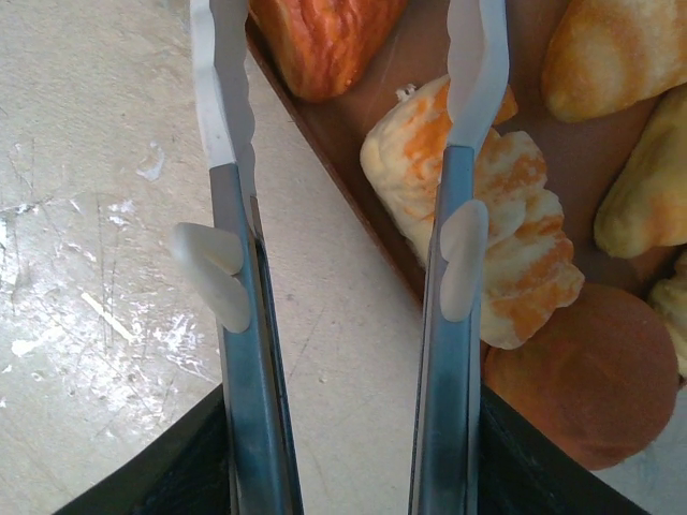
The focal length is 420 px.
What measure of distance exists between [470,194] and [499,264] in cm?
7.9

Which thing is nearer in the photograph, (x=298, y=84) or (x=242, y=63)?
(x=242, y=63)

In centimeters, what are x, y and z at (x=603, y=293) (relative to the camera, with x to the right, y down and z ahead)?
(12.1, 1.8, 19.4)

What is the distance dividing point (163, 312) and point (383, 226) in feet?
0.329

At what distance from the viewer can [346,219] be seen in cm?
18.7

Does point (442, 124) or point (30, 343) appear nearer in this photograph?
point (442, 124)

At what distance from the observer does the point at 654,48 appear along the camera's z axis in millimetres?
166

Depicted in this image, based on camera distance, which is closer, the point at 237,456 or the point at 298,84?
the point at 237,456

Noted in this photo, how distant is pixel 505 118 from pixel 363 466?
0.176 metres

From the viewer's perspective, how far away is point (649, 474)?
10.76 inches

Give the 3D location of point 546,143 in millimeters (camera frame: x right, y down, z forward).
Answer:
(99, -54, 203)

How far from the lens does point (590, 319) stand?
184 millimetres

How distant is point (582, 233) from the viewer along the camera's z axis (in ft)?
0.715

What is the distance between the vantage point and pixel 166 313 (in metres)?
0.174

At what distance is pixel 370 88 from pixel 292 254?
7.8 cm

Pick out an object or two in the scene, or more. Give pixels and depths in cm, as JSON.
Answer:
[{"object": "pale roll", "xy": [515, 214], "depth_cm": 15.2}, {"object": "round bun", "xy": [585, 376], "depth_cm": 17.9}]

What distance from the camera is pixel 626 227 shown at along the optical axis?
0.201m

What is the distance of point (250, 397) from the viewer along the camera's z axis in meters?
0.078
